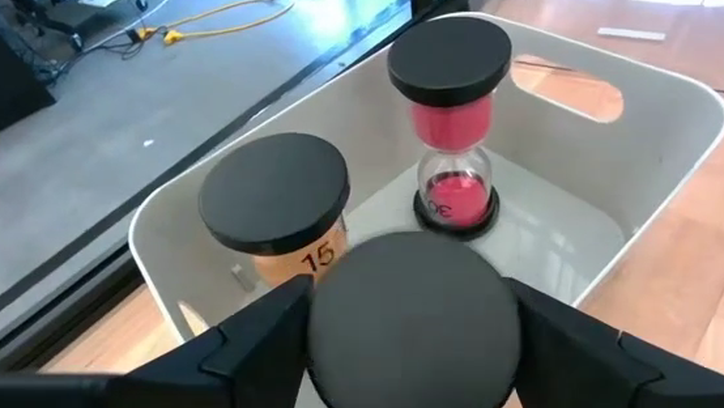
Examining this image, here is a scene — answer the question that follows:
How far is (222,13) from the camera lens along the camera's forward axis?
260.8 centimetres

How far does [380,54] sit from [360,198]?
3.20 inches

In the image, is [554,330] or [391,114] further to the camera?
[391,114]

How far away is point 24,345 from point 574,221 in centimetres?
29.3

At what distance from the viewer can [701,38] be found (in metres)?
0.31

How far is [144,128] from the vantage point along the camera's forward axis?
6.327 feet

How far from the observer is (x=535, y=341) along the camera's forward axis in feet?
0.27

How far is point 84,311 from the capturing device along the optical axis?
0.23 meters

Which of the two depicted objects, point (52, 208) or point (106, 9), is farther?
point (106, 9)

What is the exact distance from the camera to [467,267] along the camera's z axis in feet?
0.29

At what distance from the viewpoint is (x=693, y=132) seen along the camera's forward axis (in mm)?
160

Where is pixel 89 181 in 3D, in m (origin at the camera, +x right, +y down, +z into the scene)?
(-1.123, -0.093, 1.736)

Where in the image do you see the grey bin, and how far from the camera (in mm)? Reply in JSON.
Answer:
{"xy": [673, 151], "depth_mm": 171}

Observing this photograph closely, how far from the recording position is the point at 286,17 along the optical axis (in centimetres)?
242.8

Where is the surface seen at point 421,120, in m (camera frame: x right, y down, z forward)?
(0.024, -0.034, 0.174)

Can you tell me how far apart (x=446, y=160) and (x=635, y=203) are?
9.6 centimetres

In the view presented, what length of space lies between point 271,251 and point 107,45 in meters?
3.05

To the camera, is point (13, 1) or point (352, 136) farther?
point (13, 1)
